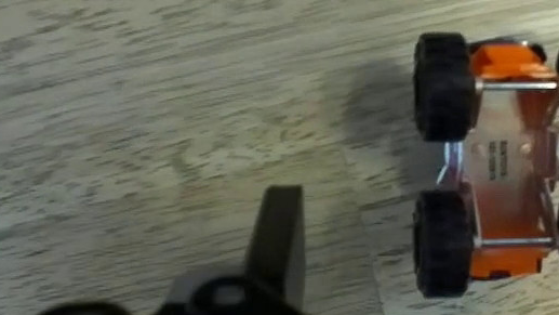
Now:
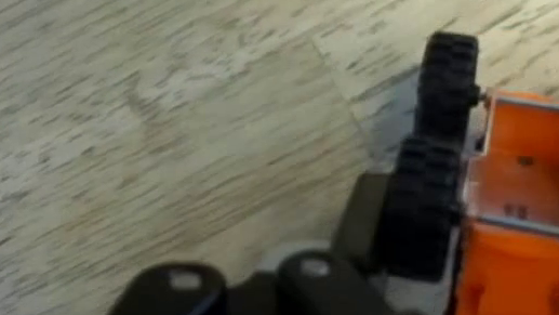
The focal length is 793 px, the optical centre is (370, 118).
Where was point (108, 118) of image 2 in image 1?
[153, 172]
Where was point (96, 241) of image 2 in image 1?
[119, 271]
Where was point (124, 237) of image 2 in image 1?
[143, 273]
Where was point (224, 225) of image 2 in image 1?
hidden
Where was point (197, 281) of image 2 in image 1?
on the gripper
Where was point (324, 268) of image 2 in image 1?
on the gripper
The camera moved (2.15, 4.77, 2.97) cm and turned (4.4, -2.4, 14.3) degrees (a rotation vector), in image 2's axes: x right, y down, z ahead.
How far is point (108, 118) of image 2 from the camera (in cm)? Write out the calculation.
In image 1: (153, 172)
Lens distortion: small
Corrected for the turn = (153, 172) rotated by (-4.4, 2.4, -14.3) degrees = (213, 280)
Disparity in y = 280 − 118 = 162 px
Pixels from centre = 280 − 118 = 162 px
Depth = (focal length × move down − pixels from centre × move ahead) / disparity = (793 × 4.77 − 162 × 2.97) / 162 = (3782.61 − 481.14) / 162 = 3301.47 / 162 = 20.4 cm
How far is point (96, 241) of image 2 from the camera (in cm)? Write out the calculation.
In image 1: (119, 271)
Lens distortion: small
Corrected for the turn = (119, 271) rotated by (-4.4, 2.4, -14.3) degrees = (203, 387)
Disparity in y = 387 − 241 = 146 px
Pixels from centre = 387 − 118 = 269 px
Depth = (focal length × move down − pixels from centre × move ahead) / disparity = (793 × 4.77 − 269 × 2.97) / 146 = (3782.61 − 798.93) / 146 = 2983.68 / 146 = 20.4 cm
